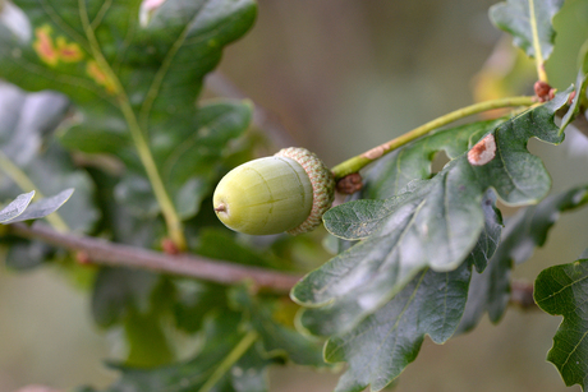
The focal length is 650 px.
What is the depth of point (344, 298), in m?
0.140
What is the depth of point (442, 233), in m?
0.136
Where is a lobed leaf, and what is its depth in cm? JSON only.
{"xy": [432, 221], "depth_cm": 13.9}
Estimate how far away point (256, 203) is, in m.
0.162
